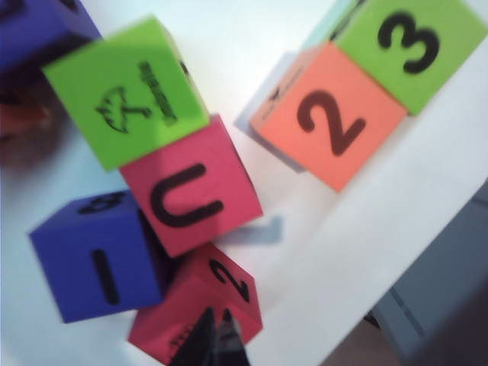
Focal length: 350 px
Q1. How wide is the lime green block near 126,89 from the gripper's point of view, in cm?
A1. 5.3cm.

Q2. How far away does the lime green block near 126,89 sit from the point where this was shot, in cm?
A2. 14.7cm.

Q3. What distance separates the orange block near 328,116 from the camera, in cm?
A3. 15.6cm.

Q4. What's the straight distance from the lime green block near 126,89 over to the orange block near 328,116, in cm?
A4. 8.9cm.

